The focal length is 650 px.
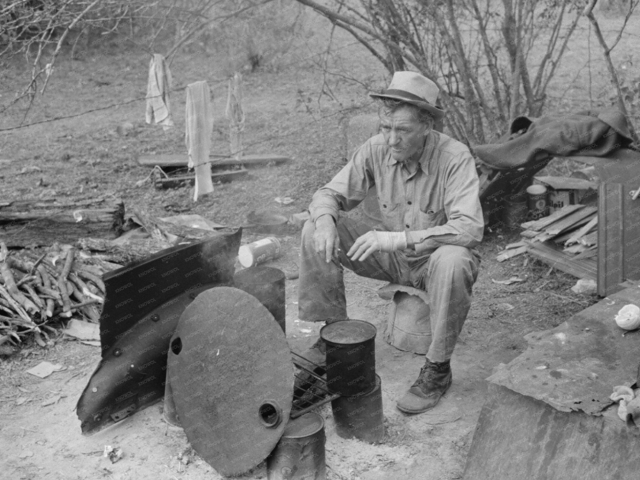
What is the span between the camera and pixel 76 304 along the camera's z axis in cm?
461

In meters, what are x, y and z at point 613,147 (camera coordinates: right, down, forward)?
(2.20, -0.69, 4.79)

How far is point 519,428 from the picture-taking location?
276 cm

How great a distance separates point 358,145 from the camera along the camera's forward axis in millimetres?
6833

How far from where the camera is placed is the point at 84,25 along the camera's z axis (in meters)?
5.80

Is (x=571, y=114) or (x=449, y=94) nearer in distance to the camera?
(x=571, y=114)

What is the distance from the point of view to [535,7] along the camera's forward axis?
6.59 metres

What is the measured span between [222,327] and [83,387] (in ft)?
4.54

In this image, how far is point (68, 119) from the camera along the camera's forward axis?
36.8 feet

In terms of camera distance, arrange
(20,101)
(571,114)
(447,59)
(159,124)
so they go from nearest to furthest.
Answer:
(571,114) → (447,59) → (159,124) → (20,101)

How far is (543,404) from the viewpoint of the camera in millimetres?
2683

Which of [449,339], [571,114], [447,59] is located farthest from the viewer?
[447,59]

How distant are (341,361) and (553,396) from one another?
100 centimetres

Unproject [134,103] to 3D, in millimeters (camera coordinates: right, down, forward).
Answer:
(-3303, -2433, 11828)

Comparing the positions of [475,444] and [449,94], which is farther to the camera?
[449,94]

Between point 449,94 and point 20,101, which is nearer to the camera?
point 449,94

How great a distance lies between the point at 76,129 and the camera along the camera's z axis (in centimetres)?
1057

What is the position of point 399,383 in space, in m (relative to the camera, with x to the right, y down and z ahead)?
(0.47, 0.84, 3.80)

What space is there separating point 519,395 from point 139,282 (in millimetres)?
1892

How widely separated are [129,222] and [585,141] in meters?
3.95

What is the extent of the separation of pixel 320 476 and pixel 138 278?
4.27 feet

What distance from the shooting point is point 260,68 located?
44.4 ft

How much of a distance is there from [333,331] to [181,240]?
2.97 meters
